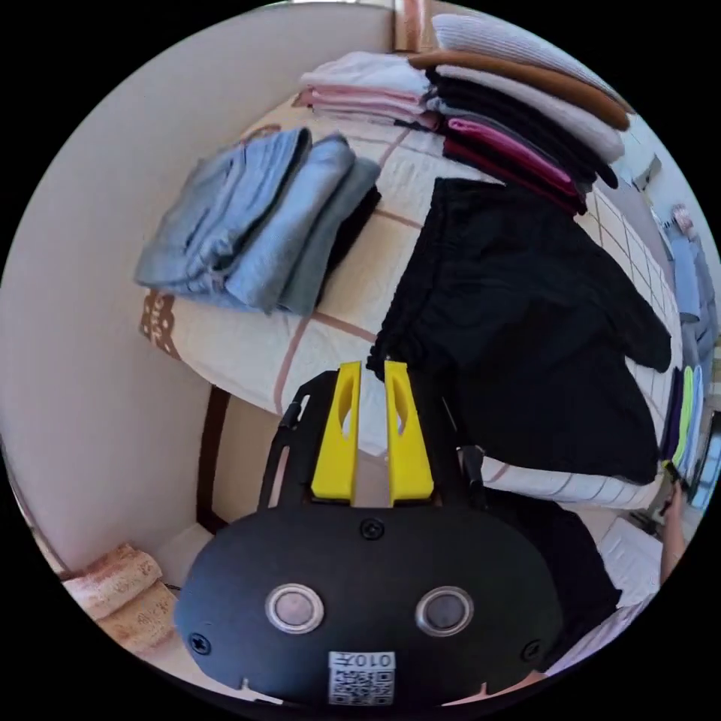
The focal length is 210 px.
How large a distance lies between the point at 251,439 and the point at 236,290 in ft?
3.014

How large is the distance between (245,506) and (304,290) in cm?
123.2

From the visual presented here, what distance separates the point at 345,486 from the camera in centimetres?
6.2

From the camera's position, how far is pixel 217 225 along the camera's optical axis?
0.586ft

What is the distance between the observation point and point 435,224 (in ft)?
0.787

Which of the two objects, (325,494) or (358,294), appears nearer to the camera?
(325,494)

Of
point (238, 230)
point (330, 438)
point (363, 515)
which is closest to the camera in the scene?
point (363, 515)

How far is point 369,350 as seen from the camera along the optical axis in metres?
0.264

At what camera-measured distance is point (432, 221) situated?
24.3cm

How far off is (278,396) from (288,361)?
5.5 cm

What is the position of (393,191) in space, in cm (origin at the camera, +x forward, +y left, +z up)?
(26.7, -4.8, 28.3)

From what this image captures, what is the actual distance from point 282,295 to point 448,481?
0.704 feet

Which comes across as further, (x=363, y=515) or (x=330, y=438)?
(x=330, y=438)

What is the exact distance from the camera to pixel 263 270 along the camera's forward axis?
165 millimetres

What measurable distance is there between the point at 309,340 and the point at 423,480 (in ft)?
0.782

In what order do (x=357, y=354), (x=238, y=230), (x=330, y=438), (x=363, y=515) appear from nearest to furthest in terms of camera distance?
1. (x=363, y=515)
2. (x=330, y=438)
3. (x=238, y=230)
4. (x=357, y=354)

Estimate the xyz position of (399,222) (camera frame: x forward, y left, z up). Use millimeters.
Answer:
(268, -53, 215)

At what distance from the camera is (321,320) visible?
0.269 metres

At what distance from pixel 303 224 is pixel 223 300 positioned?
0.428 ft

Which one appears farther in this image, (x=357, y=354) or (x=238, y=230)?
(x=357, y=354)

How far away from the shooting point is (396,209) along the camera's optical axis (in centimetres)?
26.8

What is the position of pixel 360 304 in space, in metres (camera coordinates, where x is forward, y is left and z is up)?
(0.265, 0.004, 0.081)

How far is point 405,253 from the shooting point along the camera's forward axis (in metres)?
0.266
